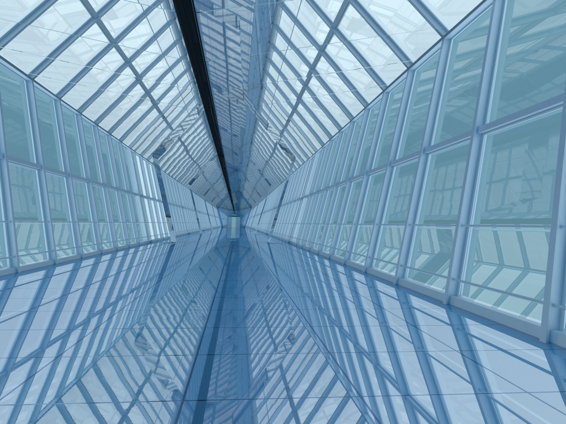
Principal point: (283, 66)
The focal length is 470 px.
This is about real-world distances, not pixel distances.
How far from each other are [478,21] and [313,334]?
42.9m

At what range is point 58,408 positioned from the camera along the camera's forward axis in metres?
2.49

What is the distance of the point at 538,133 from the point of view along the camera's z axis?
3882 centimetres

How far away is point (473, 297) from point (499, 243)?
14.9ft

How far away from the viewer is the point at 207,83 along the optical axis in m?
9.70

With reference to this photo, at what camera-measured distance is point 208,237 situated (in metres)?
31.2

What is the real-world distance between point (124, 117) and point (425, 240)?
1937cm

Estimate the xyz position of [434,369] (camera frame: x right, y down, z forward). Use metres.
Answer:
(1.04, 2.08, 3.22)

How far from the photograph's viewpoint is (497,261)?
1238 inches

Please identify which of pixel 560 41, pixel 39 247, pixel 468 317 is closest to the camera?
pixel 468 317

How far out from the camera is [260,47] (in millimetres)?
7847

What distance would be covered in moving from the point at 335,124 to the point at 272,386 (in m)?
14.2

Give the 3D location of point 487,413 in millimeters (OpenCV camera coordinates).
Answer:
(1081, 1833, 2470)

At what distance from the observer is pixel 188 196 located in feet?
137

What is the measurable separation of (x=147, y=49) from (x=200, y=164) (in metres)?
16.9

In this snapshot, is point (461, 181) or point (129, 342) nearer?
point (129, 342)

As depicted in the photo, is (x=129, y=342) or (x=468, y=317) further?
(x=468, y=317)

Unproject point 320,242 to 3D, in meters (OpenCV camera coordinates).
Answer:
(1.25, 5.80, 15.43)

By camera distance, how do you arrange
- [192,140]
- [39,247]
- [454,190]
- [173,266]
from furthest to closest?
1. [454,190]
2. [39,247]
3. [192,140]
4. [173,266]

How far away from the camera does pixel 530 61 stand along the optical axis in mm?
42359

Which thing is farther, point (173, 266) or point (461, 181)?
point (461, 181)

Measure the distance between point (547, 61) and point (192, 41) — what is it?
4379cm

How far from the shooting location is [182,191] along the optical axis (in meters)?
41.9
